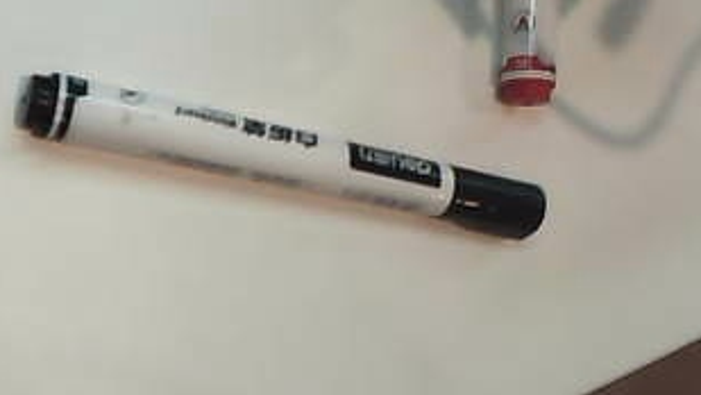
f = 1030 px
<question>What's the distance between the red-capped marker located at 518,21 and the black marker located at 64,110?</question>
<answer>About 136 millimetres.</answer>
<question>Quick one: is the black marker located at 64,110 under 29 millimetres wide?</question>
<answer>Yes.</answer>
<question>What's the z-distance of the black marker located at 64,110 from the camera?</question>
<answer>About 235 millimetres.</answer>
<question>Along the viewing direction, how far away is the red-capped marker located at 518,21?</question>
<answer>About 298 millimetres.</answer>
<question>Can you estimate how long the black marker located at 64,110 is?</question>
<answer>About 146 millimetres.</answer>
